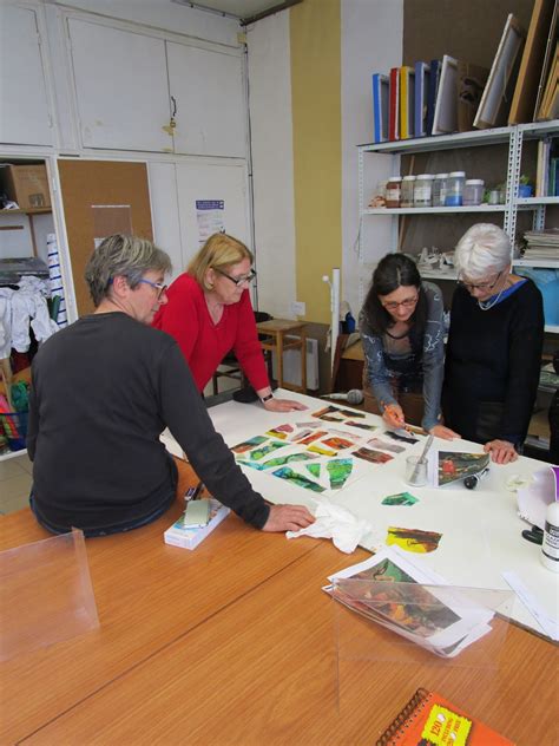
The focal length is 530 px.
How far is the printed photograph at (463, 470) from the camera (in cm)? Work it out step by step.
Edges: (437, 467), (488, 467)
Real size ≈ 14.9 cm
Size in pixels = 488 - 437 = 51 px
Distance from the camera = focal length * real size / size in pixels = 530 * 14.9 / 51 = 154.8 cm
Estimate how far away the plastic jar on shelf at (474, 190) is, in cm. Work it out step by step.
Edges: (473, 178), (473, 206)
Real size ≈ 14.7 cm
Size in pixels = 206 - 178 = 28 px
Distance from the camera = focal length * real size / size in pixels = 530 * 14.7 / 28 = 278.2 cm
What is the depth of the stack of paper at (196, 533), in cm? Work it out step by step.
Edges: (172, 546), (220, 503)
Real size ≈ 15.6 cm
Size in pixels = sqrt((220 - 172)^2 + (546 - 503)^2) = 64 px
Distance from the camera = focal length * real size / size in pixels = 530 * 15.6 / 64 = 129.2 cm
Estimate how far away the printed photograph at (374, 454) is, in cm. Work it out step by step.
Edges: (354, 451), (389, 460)
Real size ≈ 11.5 cm
Size in pixels = sqrt((389 - 354)^2 + (460 - 451)^2) = 36 px
Distance from the camera = focal length * real size / size in pixels = 530 * 11.5 / 36 = 169.3 cm
